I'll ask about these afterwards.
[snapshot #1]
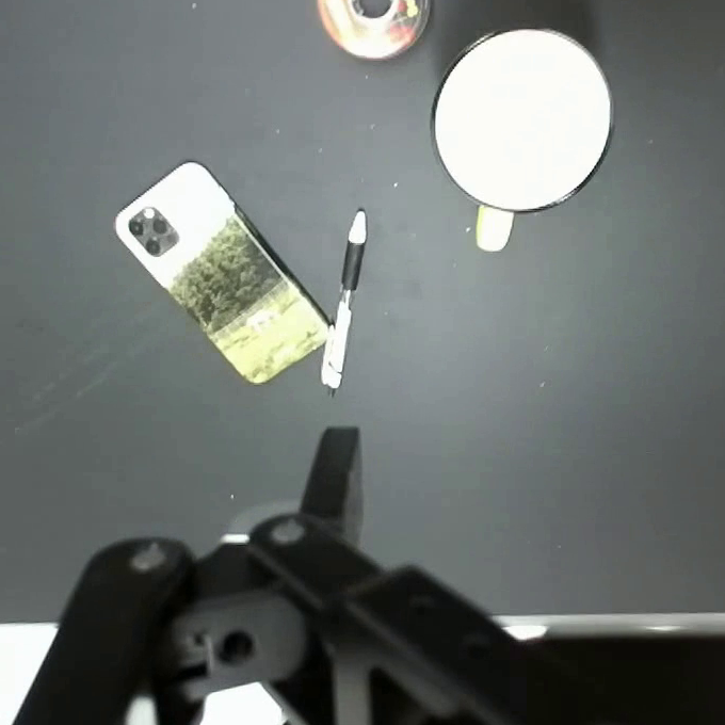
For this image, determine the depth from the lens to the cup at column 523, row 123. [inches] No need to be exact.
16
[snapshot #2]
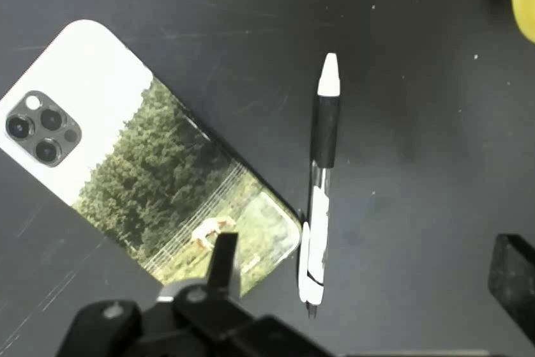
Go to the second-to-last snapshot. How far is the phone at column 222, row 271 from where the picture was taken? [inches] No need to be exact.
21
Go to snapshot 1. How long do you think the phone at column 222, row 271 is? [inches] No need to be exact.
6
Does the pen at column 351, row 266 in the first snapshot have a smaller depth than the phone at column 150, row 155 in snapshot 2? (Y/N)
N.
